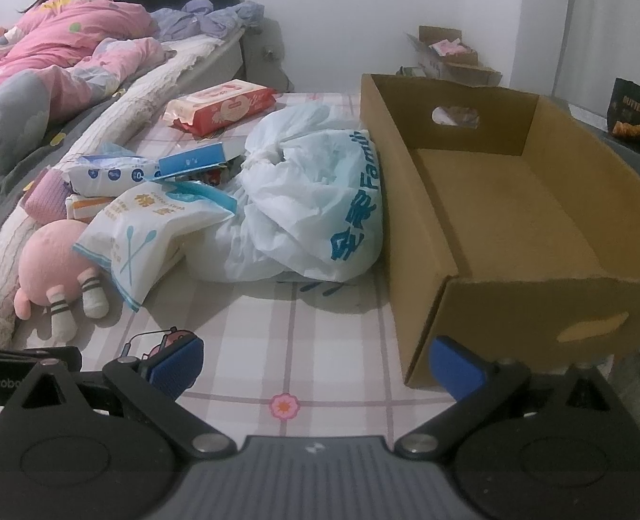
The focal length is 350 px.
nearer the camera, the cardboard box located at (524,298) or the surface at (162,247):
cardboard box located at (524,298)
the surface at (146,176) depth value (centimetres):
29.7
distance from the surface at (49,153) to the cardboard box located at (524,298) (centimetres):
74.2
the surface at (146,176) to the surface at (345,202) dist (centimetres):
20.0
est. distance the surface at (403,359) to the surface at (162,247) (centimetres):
18.3
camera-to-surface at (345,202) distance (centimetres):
21.6
